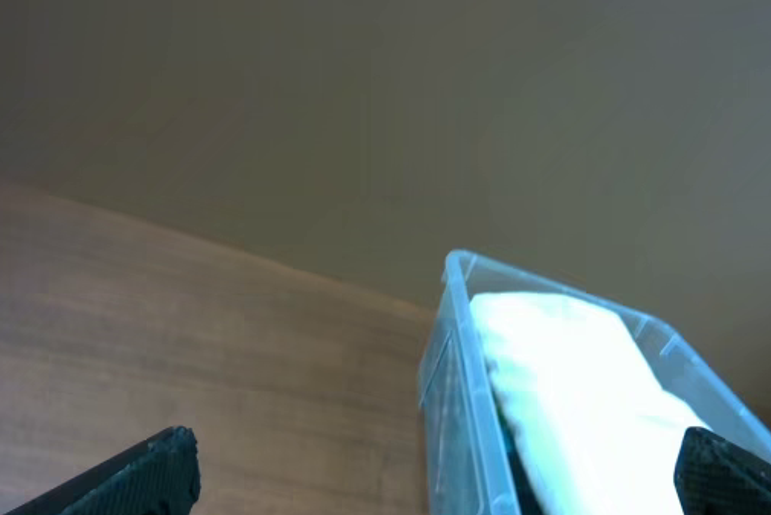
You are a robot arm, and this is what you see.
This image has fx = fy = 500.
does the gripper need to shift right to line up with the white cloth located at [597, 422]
Yes.

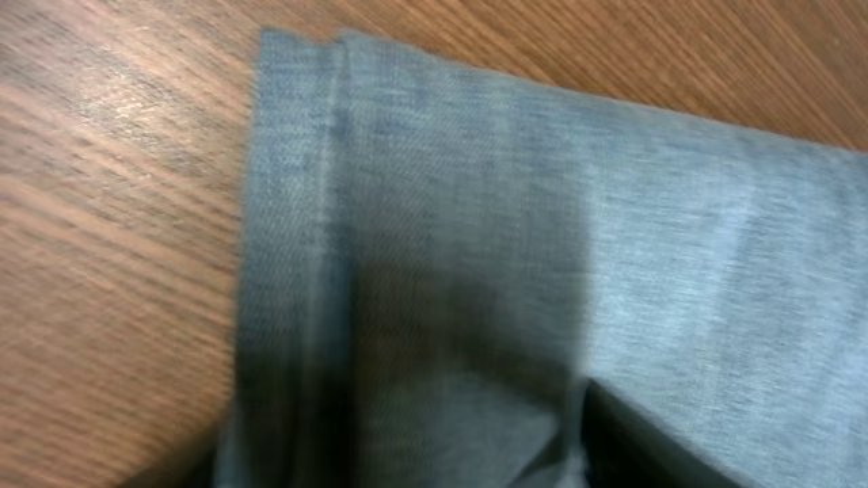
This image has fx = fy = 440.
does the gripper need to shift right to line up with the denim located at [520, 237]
Yes.

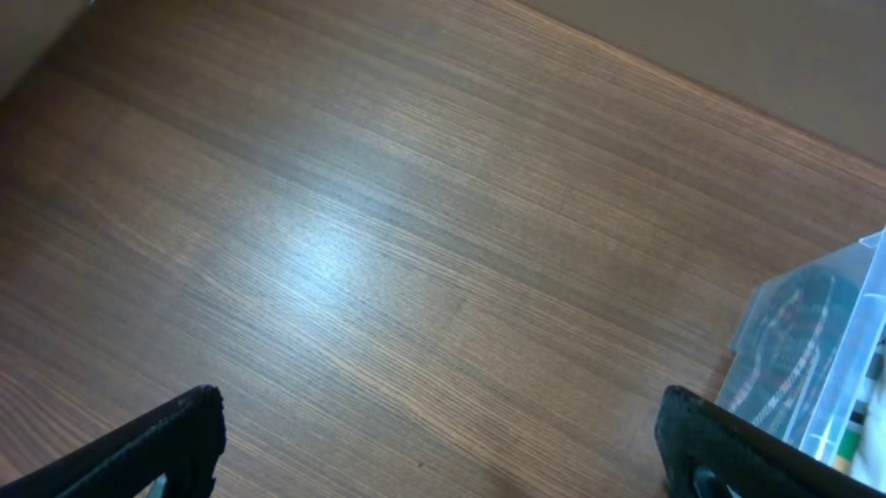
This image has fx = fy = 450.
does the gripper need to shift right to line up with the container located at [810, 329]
Yes.

